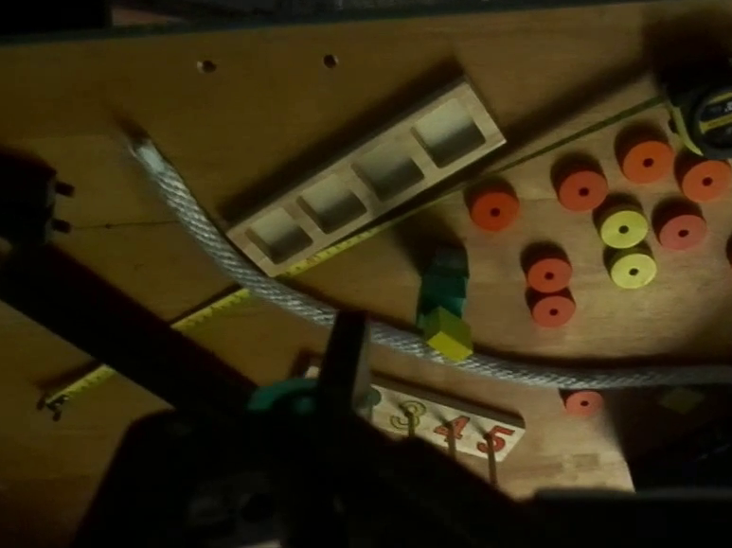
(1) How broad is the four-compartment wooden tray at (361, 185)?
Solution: 56 mm
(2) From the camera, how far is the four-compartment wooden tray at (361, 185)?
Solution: 499 mm
